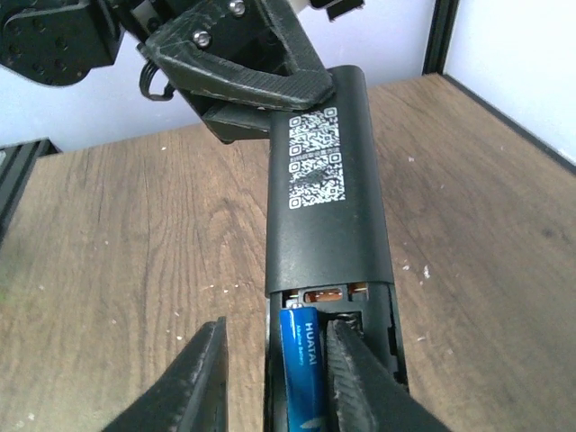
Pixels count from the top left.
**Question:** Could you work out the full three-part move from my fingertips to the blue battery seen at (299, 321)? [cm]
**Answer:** 0.2 centimeters right / 0.9 centimeters up / 0.2 centimeters back.

